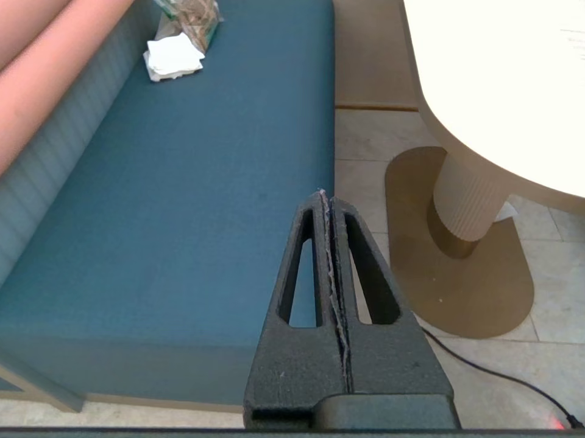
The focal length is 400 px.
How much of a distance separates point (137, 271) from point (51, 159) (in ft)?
0.962

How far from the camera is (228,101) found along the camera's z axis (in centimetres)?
91.9

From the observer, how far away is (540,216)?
120.8cm

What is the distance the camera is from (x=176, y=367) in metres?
0.655

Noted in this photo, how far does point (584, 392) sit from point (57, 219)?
45.61 inches

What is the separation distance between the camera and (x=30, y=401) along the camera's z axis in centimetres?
93.0

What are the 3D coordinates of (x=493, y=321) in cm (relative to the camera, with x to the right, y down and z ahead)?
(50.2, 25.6, 100.4)

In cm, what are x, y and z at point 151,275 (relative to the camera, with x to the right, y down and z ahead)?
(-22.2, 8.9, 62.9)

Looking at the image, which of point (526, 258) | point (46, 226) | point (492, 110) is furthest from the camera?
point (526, 258)

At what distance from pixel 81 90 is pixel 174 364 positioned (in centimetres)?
58.3

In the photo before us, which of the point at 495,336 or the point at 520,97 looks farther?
the point at 495,336

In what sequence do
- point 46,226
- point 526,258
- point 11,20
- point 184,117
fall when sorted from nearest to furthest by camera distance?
point 11,20 < point 46,226 < point 184,117 < point 526,258

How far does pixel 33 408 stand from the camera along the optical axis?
3.019 feet

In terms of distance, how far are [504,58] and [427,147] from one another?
954 millimetres

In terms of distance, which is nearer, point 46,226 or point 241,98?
point 46,226

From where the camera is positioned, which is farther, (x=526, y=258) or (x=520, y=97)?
(x=526, y=258)

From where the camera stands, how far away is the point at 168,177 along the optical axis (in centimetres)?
76.5

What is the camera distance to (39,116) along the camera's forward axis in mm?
614

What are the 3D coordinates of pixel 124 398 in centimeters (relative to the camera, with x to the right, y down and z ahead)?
(-35.8, 38.3, 84.5)

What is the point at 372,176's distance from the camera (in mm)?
1317

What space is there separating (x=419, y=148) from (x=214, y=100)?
77.7cm

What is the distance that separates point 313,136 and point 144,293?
1.487 feet

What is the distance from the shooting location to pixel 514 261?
1.109 meters
